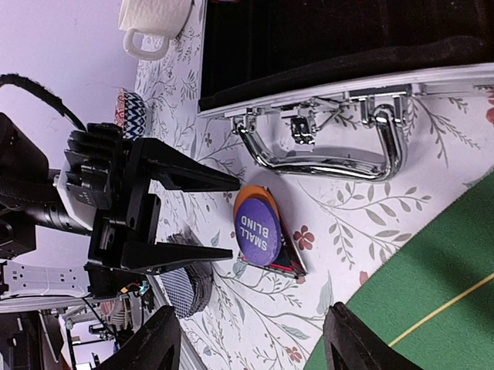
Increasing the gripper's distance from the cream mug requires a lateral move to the right.
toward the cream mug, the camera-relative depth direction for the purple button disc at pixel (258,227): farther
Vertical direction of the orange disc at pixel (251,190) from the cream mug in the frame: down
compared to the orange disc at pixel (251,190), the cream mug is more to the left in this shot.
